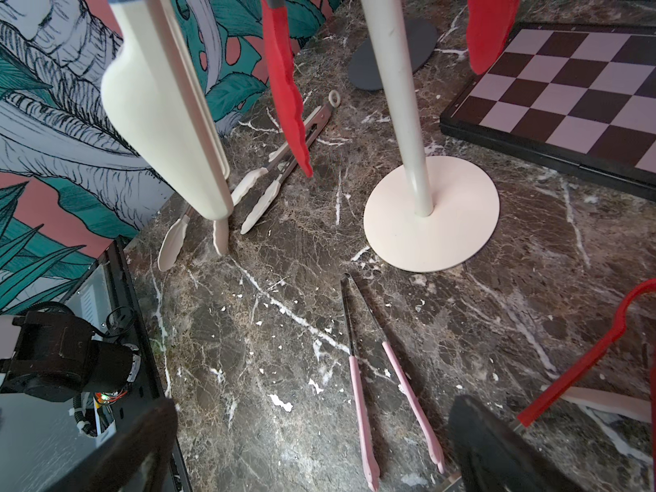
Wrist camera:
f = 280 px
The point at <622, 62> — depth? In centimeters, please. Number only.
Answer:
28.0
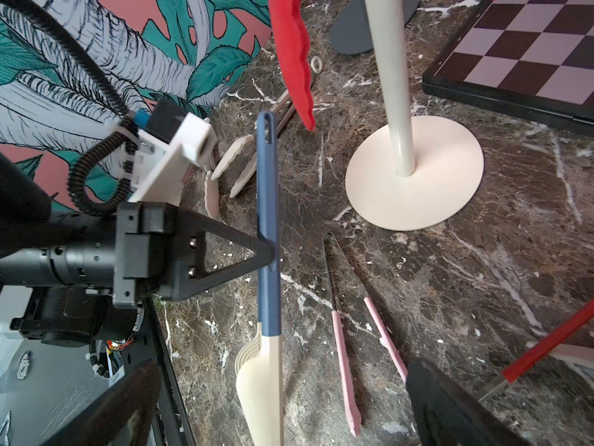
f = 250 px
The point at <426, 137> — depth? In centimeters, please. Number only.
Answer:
30.3
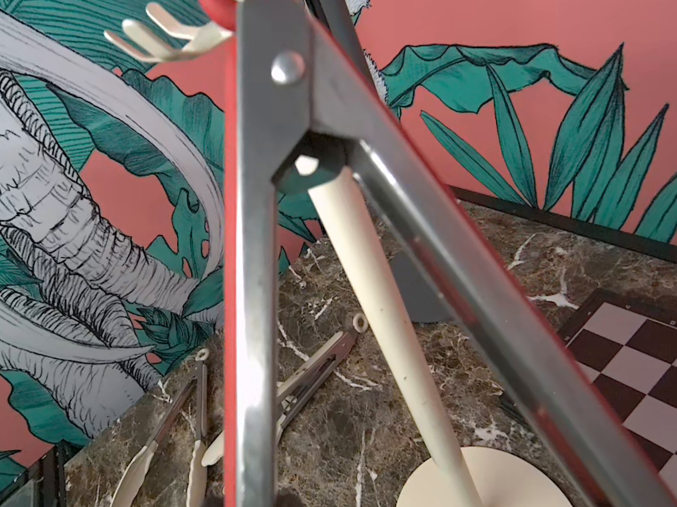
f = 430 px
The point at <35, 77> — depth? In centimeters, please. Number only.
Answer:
47.0
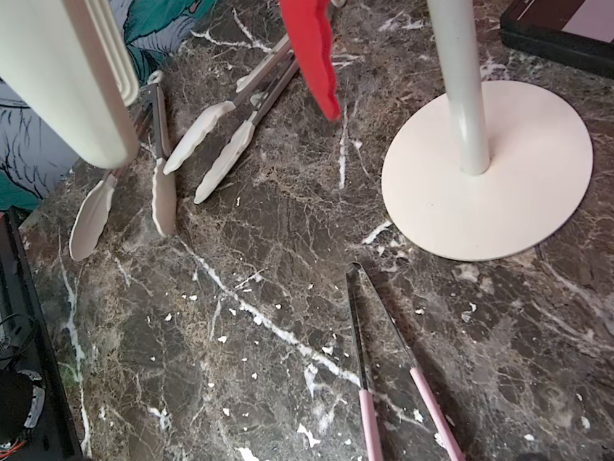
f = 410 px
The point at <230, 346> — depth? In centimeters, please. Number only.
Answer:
34.3
